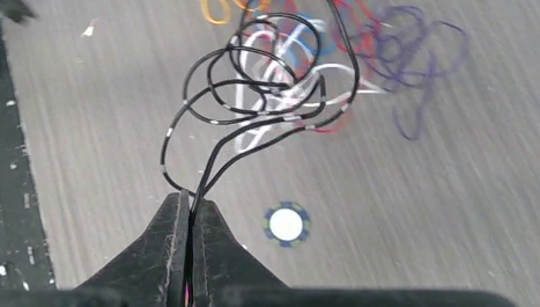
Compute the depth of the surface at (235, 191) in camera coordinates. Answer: It's 18.4 inches away.
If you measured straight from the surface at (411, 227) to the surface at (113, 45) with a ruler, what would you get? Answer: Roughly 13.3 inches in a straight line.
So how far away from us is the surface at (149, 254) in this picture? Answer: About 3.8 inches.
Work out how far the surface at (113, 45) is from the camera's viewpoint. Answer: 19.9 inches from the camera.
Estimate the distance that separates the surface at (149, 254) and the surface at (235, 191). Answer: My estimate is 14.6 inches.
